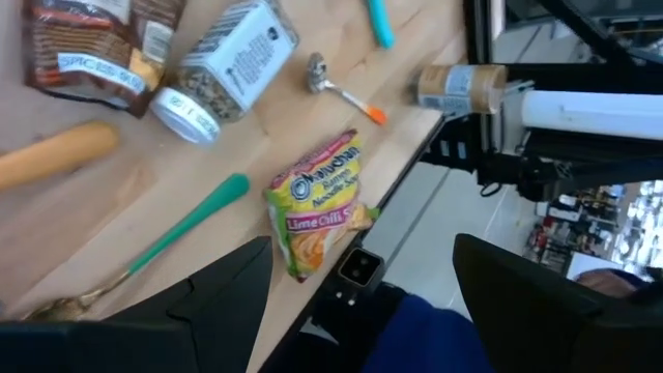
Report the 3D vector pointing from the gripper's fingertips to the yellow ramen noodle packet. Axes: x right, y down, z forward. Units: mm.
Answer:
(-26, 0, 191)
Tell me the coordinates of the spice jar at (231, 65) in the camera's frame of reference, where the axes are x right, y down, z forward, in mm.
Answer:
(-65, -78, 211)
